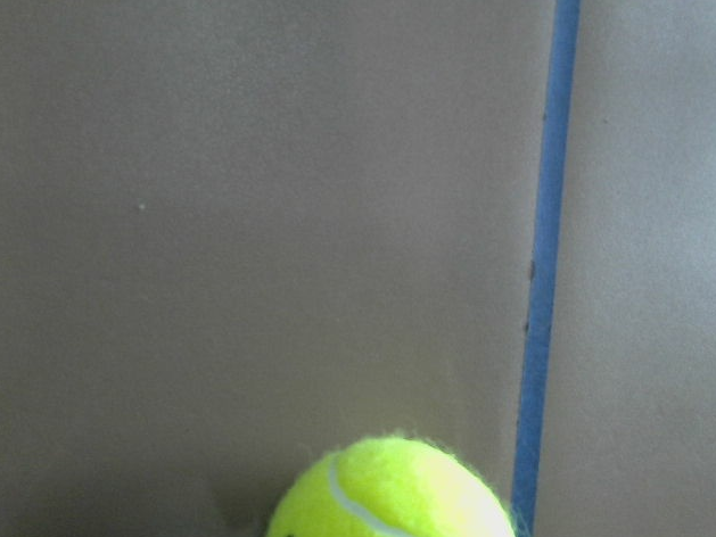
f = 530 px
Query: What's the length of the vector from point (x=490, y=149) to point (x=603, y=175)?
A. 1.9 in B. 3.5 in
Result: A
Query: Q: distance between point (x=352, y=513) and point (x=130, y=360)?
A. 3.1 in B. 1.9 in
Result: A
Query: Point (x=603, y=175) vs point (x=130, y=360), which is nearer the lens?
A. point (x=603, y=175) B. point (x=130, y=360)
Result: B
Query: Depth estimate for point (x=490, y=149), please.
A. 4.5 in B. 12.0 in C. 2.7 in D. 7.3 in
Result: D
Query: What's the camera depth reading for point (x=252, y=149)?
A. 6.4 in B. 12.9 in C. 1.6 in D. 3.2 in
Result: A
